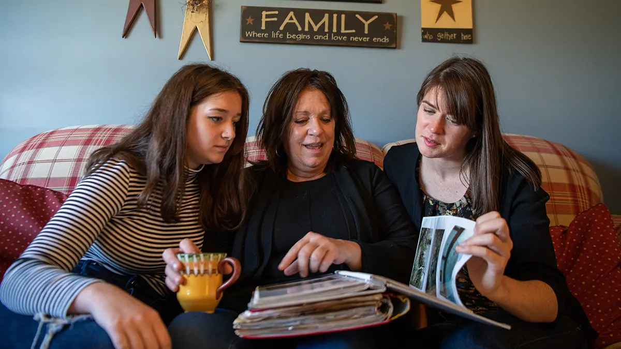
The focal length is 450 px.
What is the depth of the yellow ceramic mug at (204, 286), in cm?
88.2
